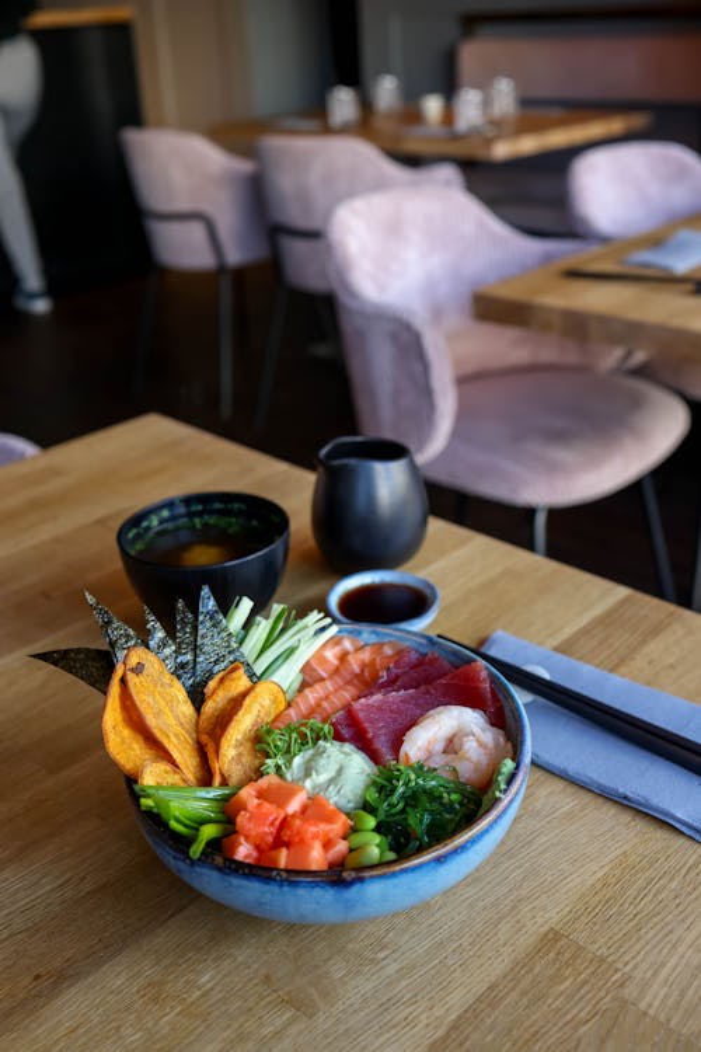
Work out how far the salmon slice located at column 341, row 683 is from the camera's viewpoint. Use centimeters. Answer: Around 94.9 cm.
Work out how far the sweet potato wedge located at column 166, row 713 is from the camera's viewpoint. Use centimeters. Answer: Around 87.6 cm.
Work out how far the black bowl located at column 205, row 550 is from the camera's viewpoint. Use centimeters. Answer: Around 110.5 cm.
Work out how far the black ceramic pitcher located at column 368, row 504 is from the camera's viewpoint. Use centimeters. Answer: Around 111.5 cm.
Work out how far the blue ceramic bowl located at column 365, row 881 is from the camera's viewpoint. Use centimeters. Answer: Around 78.9 cm.
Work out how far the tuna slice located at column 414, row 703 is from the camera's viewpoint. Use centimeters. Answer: Around 91.5 cm.
